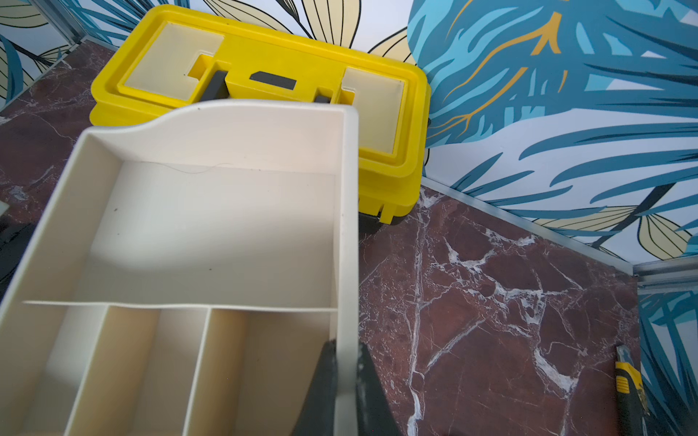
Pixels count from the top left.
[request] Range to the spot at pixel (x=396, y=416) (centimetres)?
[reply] 32.3 cm
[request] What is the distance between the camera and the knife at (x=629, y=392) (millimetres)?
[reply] 341 mm
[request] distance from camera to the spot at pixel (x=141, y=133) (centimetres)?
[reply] 15.0 cm
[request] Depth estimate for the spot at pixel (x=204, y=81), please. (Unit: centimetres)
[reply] 25.8 cm
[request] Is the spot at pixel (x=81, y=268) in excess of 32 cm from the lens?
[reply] No
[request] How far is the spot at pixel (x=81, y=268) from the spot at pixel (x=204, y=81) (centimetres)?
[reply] 19.6 cm
